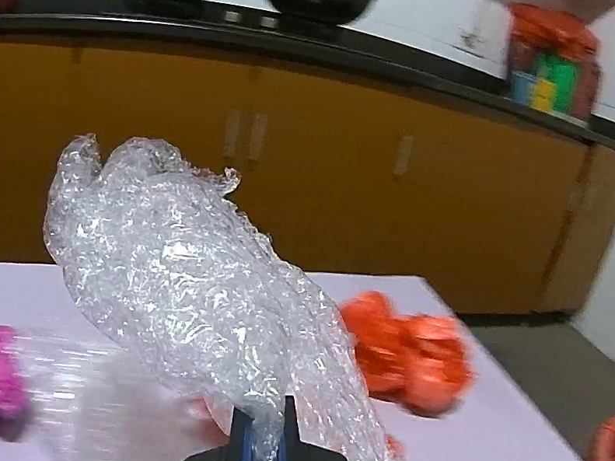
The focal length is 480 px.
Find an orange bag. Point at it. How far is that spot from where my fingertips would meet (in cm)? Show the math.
Where the fingertips would meet: at (265, 417), depth ≈ 13.1 cm
Orange bag: at (412, 361), depth ≈ 35.0 cm
Ahead = object depth − fingertip depth = 35.0 − 13.1 = 21.9 cm
Right of the fingertips ≈ 11.1 cm
Down from the fingertips ≈ 1.7 cm
Distance = √(ahead² + right² + down²) = √(21.9² + 11.1² + 1.7²) = 24.6 cm
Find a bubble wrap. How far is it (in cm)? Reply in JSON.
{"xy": [161, 259], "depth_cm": 12.4}
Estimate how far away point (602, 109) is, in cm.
152.9
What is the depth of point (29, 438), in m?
0.262
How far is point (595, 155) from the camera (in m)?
1.294
